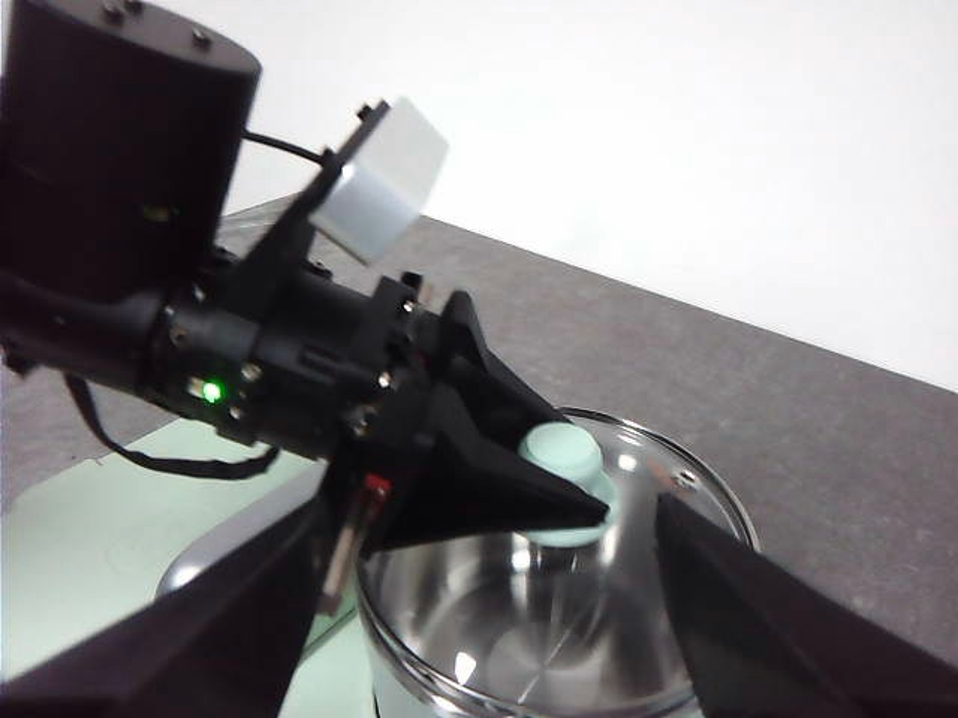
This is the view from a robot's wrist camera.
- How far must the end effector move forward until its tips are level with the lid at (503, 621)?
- 12.9 cm
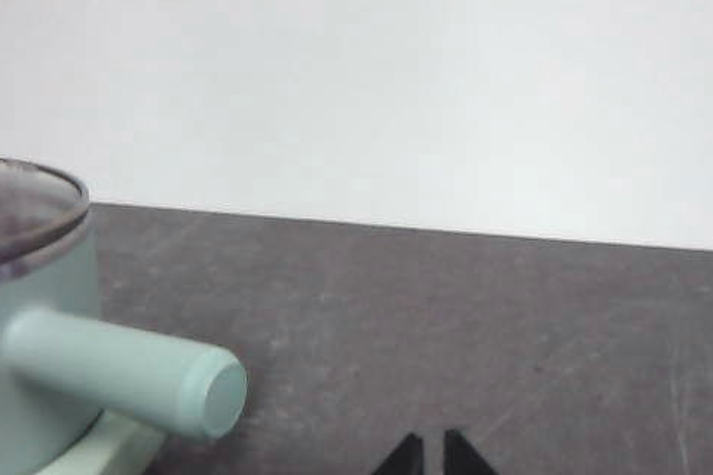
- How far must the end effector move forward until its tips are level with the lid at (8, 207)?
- 18.6 cm
